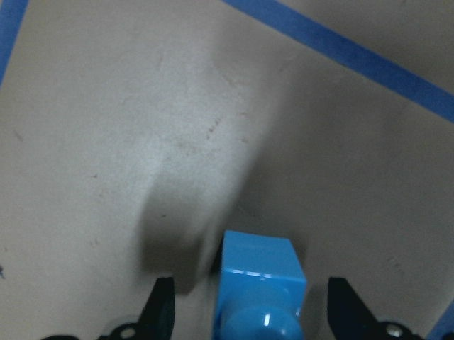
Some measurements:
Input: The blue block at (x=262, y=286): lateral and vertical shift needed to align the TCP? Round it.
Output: 0 centimeters right, then 2 centimeters up
